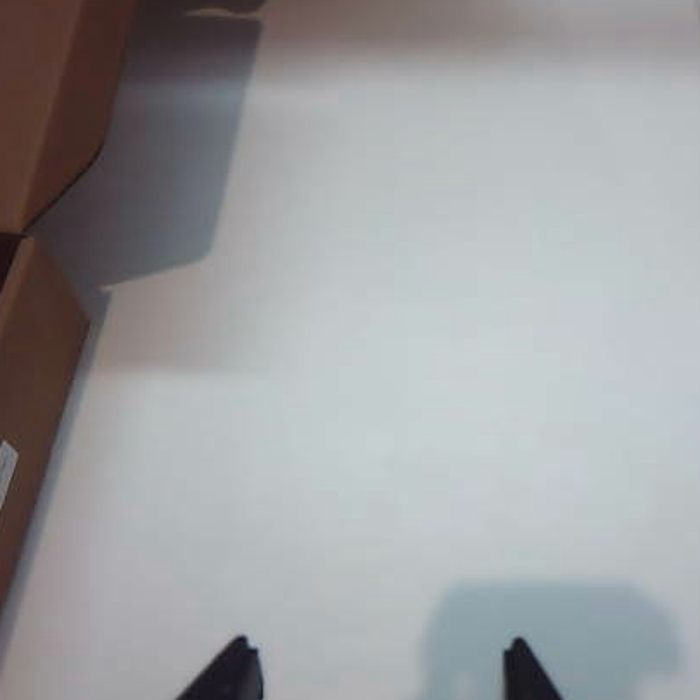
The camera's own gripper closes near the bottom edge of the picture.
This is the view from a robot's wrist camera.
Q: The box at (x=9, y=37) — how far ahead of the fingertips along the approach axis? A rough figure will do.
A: 301 mm
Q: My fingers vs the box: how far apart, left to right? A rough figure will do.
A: left by 193 mm
